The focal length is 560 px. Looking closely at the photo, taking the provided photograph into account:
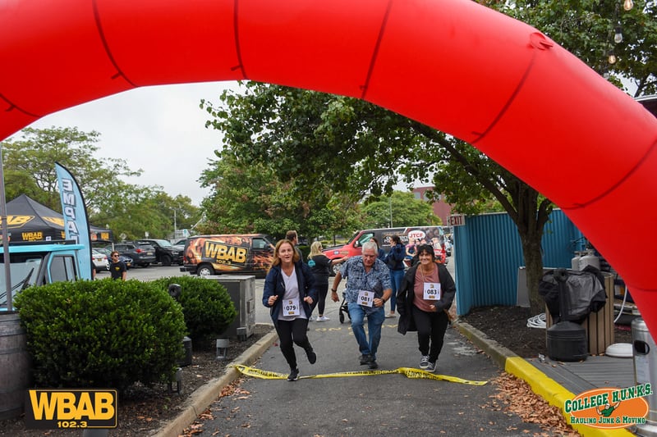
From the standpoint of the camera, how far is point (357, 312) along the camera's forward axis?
815 centimetres

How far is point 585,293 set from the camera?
24.6ft

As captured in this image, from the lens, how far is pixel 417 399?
6434 mm

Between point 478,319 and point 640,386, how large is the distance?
295 inches

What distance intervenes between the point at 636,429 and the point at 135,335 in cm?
450

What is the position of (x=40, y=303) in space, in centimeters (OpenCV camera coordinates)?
(-277, 82, 536)

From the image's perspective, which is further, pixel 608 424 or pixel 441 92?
pixel 608 424

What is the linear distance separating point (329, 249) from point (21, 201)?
14.4m

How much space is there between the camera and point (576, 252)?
11.9m

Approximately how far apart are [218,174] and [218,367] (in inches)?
1378

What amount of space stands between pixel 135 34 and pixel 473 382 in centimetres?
585

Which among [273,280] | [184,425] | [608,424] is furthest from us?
[273,280]

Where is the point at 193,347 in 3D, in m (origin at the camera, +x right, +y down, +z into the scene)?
(-2.22, 2.12, 9.17)

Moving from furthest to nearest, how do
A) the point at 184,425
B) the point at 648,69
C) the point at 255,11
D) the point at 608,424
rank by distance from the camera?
1. the point at 648,69
2. the point at 184,425
3. the point at 608,424
4. the point at 255,11

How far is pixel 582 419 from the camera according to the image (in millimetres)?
4840

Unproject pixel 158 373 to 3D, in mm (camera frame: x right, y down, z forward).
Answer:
(-1770, 1620, 5816)

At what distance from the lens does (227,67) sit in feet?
10.8

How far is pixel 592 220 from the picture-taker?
11.3 feet

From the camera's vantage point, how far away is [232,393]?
7.05 meters

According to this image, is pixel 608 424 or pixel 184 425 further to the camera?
pixel 184 425

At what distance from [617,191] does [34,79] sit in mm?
3434

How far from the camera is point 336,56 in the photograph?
3150mm
